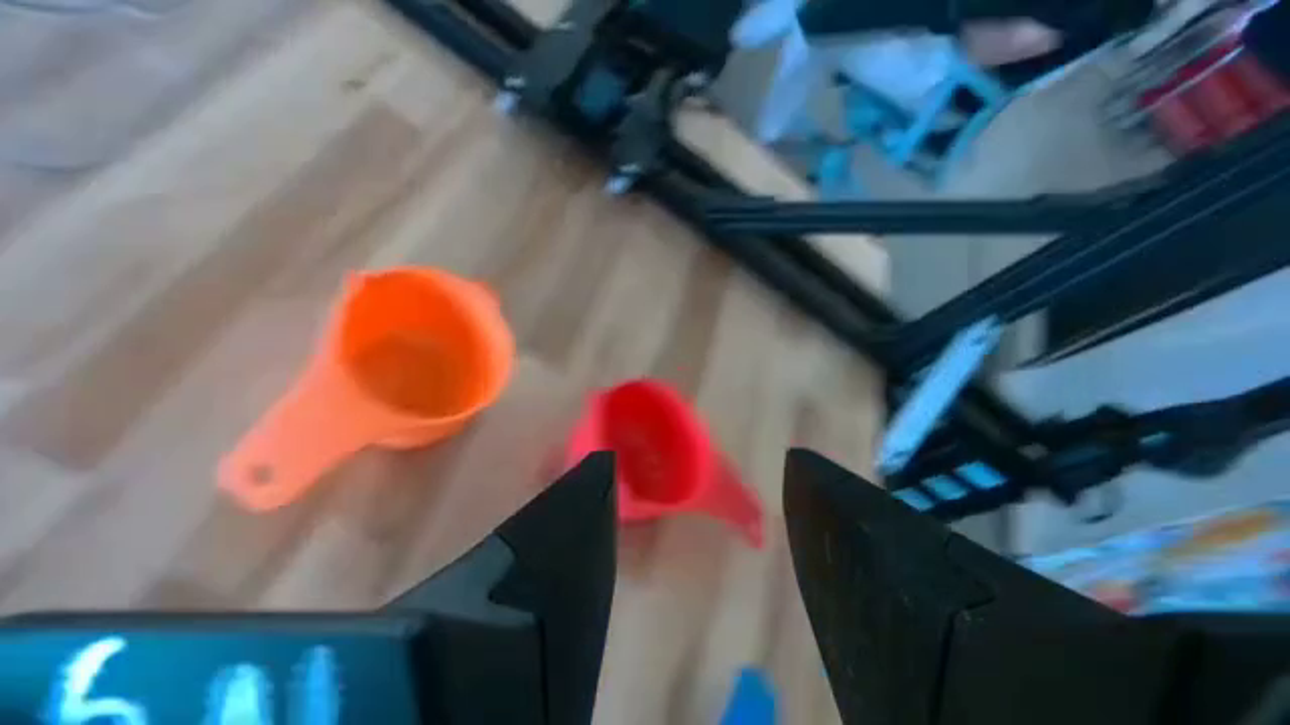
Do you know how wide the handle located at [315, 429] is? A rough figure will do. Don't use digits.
three centimetres
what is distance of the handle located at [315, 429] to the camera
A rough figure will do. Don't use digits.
twenty-eight centimetres
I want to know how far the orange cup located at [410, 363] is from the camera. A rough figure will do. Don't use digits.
thirty-six centimetres
